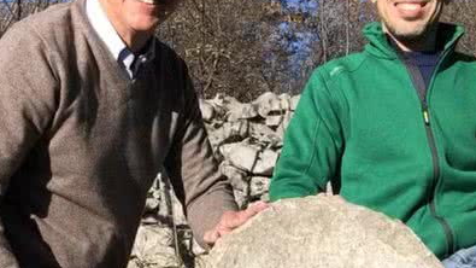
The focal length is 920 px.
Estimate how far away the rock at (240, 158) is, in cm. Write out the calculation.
Endpoints: (220, 148), (257, 158)
Physical size ≈ 27.5 cm
Size in pixels = √((257 - 220)² + (158 - 148)²) = 38 px
Depth = focal length · physical size / size in pixels = 920 · 27.5 / 38 = 665.8 cm
